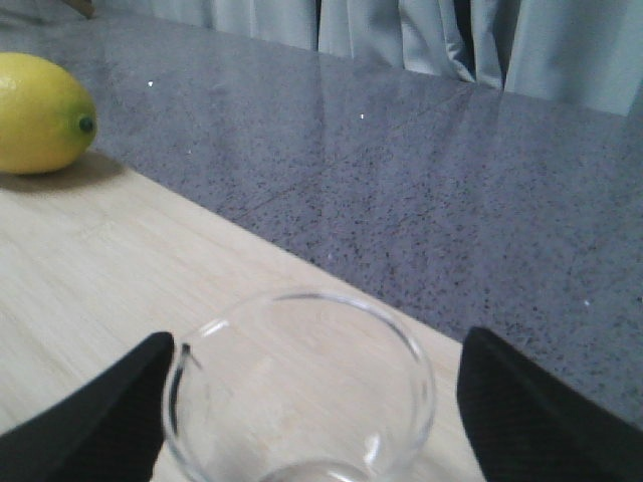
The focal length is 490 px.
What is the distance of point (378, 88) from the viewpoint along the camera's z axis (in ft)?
1.54

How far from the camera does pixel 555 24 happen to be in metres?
0.41

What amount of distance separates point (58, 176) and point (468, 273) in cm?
23.2

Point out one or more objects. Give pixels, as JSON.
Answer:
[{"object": "glass beaker", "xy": [301, 382]}]

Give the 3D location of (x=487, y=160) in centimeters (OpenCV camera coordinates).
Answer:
(11.2, -4.8, 34.1)

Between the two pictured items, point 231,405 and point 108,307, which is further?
point 108,307

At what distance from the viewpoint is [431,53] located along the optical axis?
496mm

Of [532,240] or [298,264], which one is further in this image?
[532,240]

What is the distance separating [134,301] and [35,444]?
0.434 ft

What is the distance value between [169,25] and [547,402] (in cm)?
74.9

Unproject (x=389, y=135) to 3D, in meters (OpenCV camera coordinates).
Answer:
(0.049, -0.073, 0.379)

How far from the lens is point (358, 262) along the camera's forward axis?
0.24 metres

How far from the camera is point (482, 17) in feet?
1.44

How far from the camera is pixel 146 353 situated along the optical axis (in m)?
0.10

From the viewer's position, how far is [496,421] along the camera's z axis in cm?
9.8

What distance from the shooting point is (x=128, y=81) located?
1.623 feet

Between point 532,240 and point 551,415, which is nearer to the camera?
point 551,415

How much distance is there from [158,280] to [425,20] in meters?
0.39
